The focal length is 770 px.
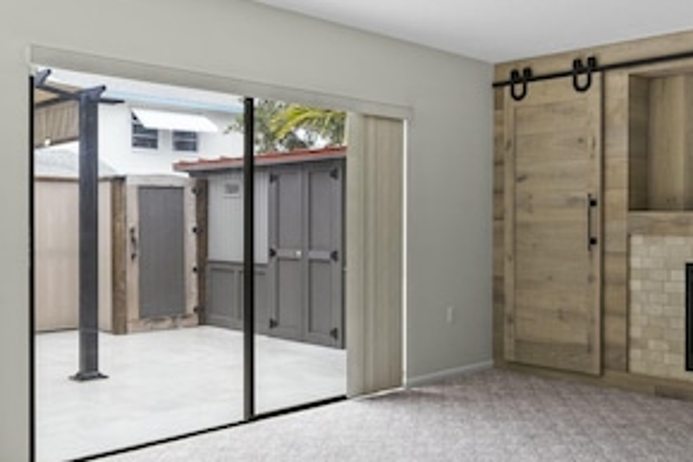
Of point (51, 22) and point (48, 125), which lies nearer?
point (51, 22)

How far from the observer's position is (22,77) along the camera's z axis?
3768 mm

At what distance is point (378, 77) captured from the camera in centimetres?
526

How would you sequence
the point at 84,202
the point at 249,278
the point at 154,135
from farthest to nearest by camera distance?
the point at 154,135
the point at 84,202
the point at 249,278

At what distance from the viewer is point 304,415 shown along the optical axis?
190 inches

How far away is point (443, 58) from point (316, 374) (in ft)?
8.78

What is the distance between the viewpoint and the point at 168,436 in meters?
4.46

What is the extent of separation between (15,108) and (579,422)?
11.1ft

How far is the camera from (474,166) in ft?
19.4

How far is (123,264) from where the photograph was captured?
302 inches

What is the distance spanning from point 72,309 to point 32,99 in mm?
4006

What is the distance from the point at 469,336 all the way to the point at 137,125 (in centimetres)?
873

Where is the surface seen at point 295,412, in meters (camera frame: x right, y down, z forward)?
(-0.30, 1.13, 4.88)

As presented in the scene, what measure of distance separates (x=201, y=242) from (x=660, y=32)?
5.09 m

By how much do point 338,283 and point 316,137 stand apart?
2.57m

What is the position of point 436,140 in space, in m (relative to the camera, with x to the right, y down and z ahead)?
(0.68, -0.67, 5.64)

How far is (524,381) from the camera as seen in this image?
18.2 ft

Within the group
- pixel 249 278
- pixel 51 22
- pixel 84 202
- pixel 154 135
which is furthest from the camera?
pixel 154 135

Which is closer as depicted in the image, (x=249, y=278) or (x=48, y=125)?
(x=249, y=278)

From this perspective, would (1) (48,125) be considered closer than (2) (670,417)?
No

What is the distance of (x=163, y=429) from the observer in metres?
4.68

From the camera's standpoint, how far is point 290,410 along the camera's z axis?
4913mm

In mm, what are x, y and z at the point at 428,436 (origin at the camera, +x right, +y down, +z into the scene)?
(469, 1140, 4234)
